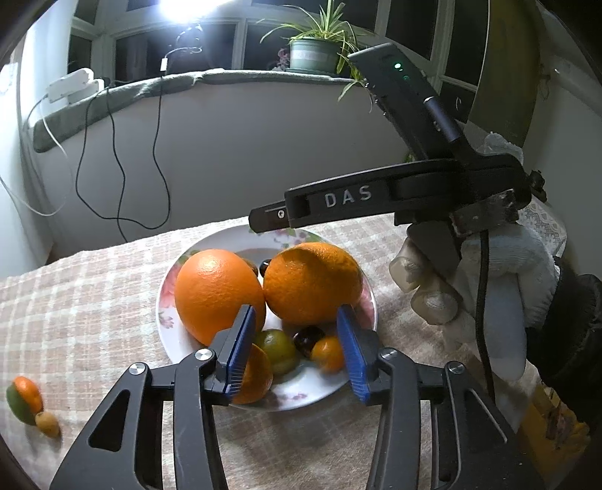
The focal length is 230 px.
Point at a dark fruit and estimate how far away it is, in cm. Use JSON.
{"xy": [307, 337], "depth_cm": 15.8}
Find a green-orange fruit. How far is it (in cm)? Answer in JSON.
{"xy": [277, 349], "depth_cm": 14.3}
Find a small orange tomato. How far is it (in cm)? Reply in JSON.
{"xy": [328, 352], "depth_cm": 13.5}
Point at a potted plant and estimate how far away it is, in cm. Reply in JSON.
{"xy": [312, 55], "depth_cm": 44.1}
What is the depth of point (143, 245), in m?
0.242
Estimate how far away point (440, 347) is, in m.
0.184
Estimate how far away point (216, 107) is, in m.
0.408
